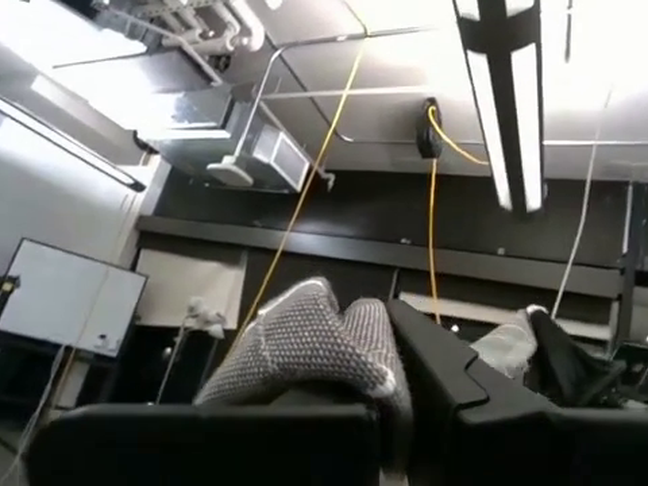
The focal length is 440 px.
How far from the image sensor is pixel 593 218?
3.165 meters

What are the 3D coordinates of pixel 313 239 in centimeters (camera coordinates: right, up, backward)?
(-9.2, 3.1, -413.4)

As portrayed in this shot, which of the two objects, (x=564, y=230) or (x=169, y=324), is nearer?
(x=564, y=230)

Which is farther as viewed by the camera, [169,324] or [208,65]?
[169,324]

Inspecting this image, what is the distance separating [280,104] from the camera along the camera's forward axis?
11.221 feet

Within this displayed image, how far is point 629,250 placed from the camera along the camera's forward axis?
2.994 meters

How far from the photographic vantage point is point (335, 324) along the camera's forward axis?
0.074m

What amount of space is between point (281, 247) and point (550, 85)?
2.649m

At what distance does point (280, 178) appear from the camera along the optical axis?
3708 mm

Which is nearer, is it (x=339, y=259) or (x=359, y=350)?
(x=359, y=350)

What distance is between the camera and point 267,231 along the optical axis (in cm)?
439.8

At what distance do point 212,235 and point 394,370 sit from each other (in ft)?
15.667

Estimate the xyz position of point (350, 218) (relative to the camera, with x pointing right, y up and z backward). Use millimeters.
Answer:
(246, 230, -4052)

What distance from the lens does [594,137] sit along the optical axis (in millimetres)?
2783

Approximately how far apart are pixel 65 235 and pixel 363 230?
2981mm

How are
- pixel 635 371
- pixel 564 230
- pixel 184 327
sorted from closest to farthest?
pixel 635 371, pixel 564 230, pixel 184 327

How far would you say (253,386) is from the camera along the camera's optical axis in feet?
0.225

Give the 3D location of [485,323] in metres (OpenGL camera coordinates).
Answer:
(1.230, -0.613, -3.286)

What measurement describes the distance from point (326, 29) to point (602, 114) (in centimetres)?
173.6

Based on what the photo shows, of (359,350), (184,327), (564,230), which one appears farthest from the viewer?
(184,327)

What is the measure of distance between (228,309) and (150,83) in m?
2.270

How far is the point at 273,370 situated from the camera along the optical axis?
68 millimetres

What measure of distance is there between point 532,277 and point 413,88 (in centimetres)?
162.8
